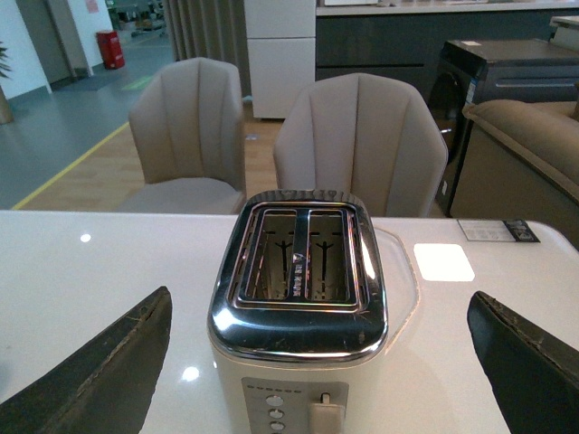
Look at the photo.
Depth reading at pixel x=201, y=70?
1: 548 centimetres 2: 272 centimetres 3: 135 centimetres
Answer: 3
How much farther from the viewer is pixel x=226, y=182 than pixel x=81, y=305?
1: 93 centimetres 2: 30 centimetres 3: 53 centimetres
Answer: 1
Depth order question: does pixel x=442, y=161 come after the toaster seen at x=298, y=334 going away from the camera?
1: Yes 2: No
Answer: 1
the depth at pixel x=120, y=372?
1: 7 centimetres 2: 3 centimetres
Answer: 1
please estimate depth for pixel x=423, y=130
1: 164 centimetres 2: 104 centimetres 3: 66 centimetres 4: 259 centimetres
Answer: 2
